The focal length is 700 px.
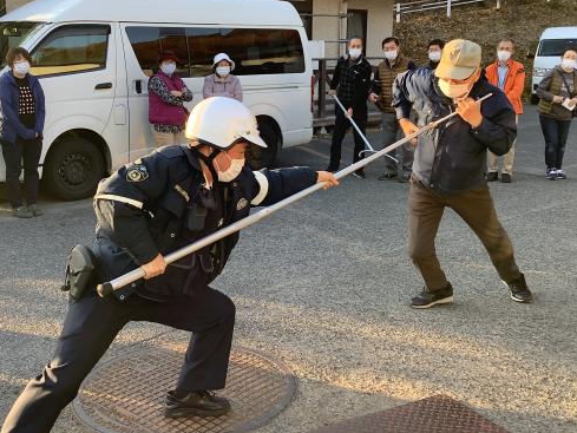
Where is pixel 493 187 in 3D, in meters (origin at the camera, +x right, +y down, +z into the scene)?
(2.65, -0.38, 9.20)

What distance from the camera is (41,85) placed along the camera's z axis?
7.64 meters

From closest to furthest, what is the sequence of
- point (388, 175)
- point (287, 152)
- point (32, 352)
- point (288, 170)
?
point (288, 170) < point (32, 352) < point (388, 175) < point (287, 152)

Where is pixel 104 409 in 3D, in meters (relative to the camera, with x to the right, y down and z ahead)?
(-0.93, 0.98, 3.55)

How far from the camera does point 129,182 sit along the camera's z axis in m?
2.82

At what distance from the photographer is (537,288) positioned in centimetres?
542

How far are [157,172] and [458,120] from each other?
2461mm

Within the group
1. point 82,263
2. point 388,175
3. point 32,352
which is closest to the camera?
point 82,263

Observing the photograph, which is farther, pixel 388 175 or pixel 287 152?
pixel 287 152

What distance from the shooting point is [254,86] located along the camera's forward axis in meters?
9.70

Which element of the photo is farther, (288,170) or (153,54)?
(153,54)

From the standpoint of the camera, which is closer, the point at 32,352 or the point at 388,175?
the point at 32,352

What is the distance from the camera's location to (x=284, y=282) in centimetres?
548

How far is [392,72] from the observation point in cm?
947

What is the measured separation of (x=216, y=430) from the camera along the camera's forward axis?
3.41 m

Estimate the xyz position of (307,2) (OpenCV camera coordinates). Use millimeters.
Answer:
(420, -4765, 15627)

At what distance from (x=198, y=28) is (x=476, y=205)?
542 centimetres

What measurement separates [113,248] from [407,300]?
276cm

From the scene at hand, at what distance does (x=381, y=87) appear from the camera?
31.4ft

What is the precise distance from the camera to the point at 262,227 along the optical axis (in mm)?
7153

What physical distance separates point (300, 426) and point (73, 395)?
3.65 feet

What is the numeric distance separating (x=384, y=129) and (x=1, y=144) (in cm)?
485

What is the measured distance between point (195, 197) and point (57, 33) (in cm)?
572
